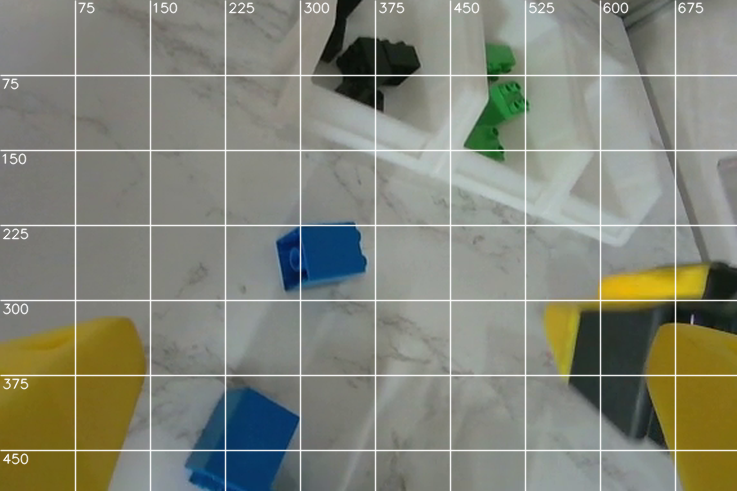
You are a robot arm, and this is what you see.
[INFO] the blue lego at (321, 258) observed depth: 11 in
